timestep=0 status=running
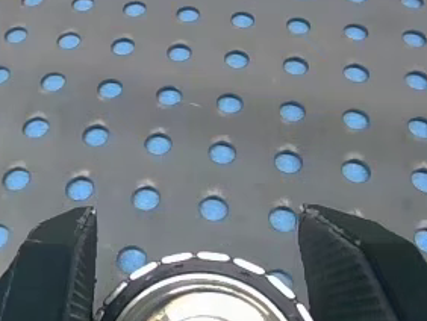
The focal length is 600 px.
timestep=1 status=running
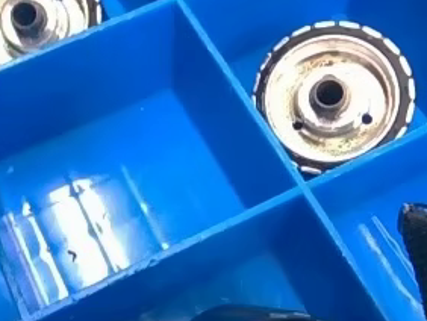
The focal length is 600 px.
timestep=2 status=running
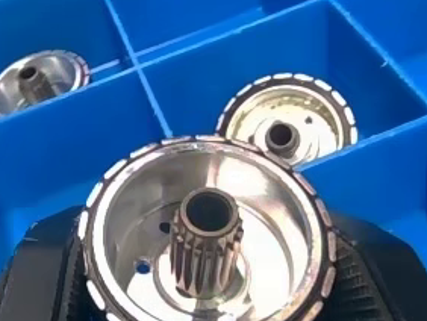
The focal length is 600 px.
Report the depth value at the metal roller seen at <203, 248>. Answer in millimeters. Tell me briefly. Estimated at 79 mm.
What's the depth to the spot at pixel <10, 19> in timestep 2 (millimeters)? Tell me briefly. Close to 182 mm.
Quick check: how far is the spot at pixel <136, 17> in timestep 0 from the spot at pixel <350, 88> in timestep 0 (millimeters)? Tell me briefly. 68 mm
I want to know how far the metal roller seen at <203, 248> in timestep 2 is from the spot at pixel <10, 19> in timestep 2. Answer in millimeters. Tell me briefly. roughly 133 mm
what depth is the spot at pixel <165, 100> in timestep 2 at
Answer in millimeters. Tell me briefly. Estimated at 167 mm.
